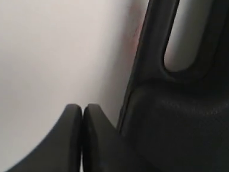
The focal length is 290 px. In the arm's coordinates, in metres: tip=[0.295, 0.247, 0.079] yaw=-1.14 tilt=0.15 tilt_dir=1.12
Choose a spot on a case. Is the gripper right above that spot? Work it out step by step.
Case: at (198, 143)
Where the gripper would land: (91, 78)
Offset right in the image ≈ 0.057 m
Offset up in the image ≈ -0.014 m
Image right, in the arm's axes = (cos(yaw), sin(yaw)) = (cos(-1.14), sin(-1.14)) = (0.418, -0.909)
Image up, in the arm's axes = (-sin(yaw), cos(yaw)) = (0.909, 0.418)
Move = offset right × image right + offset up × image up = 0.057 × (0.418, -0.909) + (-0.014) × (0.909, 0.418) = (0.011, -0.058) m
Goal = tip + move = (0.295, 0.247) + (0.011, -0.058) = (0.306, 0.189) m
Length of the move = √(0.011² + (-0.058)²) = 0.059 m
Lined up (within 0.02 m)? 0.059 ≥ 0.02, so no
